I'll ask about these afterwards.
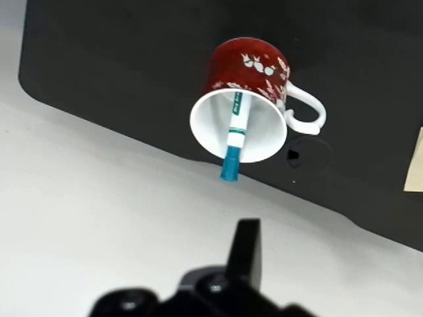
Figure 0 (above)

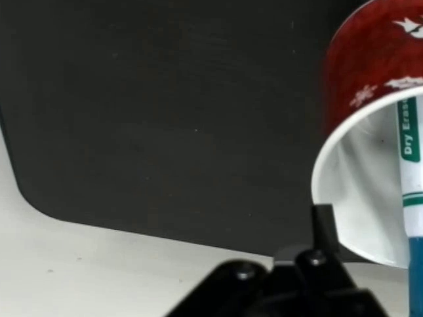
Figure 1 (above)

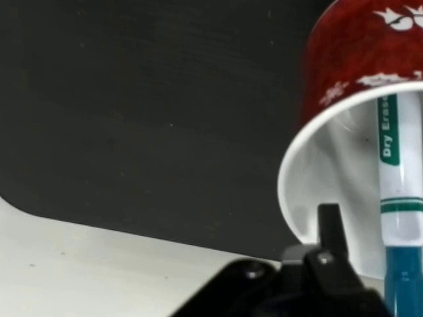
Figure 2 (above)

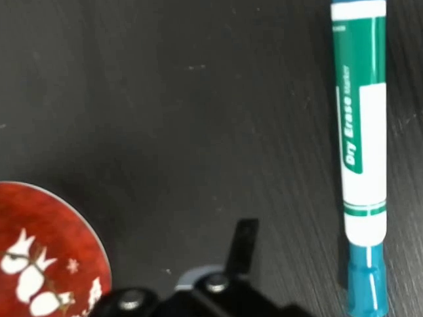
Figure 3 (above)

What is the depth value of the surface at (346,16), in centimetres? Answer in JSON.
{"estimate_cm": 17}
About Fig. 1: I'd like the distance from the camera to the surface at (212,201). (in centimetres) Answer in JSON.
{"estimate_cm": 33}
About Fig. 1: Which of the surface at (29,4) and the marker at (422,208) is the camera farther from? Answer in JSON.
{"estimate": "surface at (29,4)"}
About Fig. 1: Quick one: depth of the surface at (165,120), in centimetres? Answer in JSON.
{"estimate_cm": 30}
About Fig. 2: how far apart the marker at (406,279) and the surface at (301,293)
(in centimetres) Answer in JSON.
{"estimate_cm": 8}
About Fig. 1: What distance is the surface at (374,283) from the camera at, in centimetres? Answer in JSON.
{"estimate_cm": 40}
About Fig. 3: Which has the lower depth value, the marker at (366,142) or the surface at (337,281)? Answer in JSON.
{"estimate": "marker at (366,142)"}
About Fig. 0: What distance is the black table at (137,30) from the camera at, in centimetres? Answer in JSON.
{"estimate_cm": 53}
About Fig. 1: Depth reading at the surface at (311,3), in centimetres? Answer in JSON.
{"estimate_cm": 23}
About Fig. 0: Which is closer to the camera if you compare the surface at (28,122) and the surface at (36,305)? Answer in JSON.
{"estimate": "surface at (36,305)"}
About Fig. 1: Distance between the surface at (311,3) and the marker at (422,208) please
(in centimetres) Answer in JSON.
{"estimate_cm": 11}
